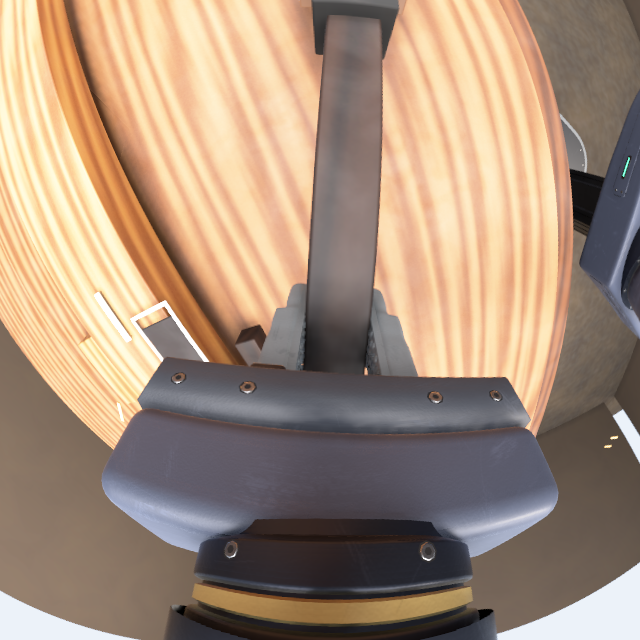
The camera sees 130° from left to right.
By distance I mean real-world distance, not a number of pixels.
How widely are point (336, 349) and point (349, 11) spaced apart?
183 mm

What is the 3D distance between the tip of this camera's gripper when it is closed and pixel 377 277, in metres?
0.13

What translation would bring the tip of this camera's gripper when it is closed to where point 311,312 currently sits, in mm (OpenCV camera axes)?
(-13, 8, -38)

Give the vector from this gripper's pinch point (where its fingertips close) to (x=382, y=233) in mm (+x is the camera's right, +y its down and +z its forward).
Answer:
(49, -70, 88)

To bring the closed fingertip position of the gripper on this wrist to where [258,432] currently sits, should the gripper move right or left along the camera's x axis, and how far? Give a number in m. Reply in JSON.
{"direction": "left", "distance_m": 0.023}

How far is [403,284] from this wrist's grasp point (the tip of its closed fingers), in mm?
140

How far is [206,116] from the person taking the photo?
0.19 m

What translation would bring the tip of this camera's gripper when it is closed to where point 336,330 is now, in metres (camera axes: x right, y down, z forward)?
(-0.002, 0.016, -0.037)

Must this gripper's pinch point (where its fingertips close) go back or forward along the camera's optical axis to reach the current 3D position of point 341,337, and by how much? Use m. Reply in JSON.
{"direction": "back", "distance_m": 0.036}

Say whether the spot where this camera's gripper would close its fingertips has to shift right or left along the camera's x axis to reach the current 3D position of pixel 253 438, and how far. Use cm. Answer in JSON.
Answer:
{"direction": "left", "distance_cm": 2.4}

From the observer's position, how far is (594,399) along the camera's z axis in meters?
1.56

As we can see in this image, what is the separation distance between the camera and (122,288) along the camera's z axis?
21.4 cm

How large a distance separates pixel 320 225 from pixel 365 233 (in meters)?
0.02

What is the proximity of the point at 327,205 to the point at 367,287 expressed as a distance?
0.04 metres

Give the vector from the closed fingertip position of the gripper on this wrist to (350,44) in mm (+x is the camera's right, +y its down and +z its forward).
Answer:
(6, -128, -69)

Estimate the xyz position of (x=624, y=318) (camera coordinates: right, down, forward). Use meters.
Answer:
(0.550, -0.003, 0.296)

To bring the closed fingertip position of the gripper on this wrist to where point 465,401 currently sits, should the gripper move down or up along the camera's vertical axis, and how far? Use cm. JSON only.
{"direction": "down", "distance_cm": 3.4}

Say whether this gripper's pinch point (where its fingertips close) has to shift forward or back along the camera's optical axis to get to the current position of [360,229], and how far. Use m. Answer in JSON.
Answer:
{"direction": "back", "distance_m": 0.047}

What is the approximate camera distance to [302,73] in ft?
0.57

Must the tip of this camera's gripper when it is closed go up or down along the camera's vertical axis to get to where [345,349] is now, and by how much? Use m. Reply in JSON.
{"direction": "down", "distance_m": 0.025}
